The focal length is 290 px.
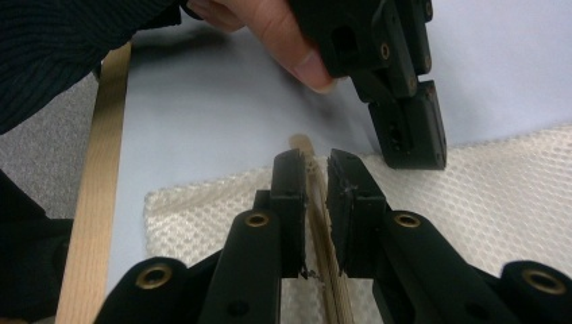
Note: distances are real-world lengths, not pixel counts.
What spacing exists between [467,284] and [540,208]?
0.419ft

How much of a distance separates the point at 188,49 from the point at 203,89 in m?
0.037

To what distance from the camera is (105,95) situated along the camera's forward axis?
189 millimetres

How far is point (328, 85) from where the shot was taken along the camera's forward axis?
0.113 m

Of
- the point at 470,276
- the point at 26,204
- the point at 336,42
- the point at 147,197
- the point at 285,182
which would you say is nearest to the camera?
the point at 470,276

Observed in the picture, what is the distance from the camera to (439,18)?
0.217 meters

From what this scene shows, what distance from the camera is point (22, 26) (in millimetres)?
124

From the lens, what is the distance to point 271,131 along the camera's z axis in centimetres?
15.9

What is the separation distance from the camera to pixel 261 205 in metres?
0.082

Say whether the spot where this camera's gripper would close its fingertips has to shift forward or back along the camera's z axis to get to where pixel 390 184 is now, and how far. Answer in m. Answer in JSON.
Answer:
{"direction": "forward", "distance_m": 0.030}

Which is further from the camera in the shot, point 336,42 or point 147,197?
point 147,197

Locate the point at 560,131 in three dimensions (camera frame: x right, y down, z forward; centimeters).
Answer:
(14.8, -1.6, 15.7)

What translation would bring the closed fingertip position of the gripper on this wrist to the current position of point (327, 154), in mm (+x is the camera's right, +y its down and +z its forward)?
(13, -10, 40)

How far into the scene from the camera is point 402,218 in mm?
68

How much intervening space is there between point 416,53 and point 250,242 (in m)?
0.099

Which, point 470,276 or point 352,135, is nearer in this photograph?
point 470,276

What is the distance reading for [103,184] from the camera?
0.518ft

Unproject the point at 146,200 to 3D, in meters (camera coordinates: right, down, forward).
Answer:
(-0.057, 0.016, 0.121)

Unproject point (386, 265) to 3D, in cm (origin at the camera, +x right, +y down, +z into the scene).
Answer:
(2.3, 2.3, 6.5)

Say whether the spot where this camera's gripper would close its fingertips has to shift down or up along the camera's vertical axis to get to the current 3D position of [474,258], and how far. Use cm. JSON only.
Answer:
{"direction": "down", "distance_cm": 3.5}

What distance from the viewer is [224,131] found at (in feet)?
0.516

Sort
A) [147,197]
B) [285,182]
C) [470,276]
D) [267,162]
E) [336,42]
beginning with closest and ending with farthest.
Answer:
[470,276], [285,182], [336,42], [147,197], [267,162]

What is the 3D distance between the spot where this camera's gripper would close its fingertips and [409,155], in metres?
0.047

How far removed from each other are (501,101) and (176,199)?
0.193 metres

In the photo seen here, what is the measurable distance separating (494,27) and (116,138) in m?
0.271

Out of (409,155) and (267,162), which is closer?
(409,155)

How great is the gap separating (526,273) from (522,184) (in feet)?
0.393
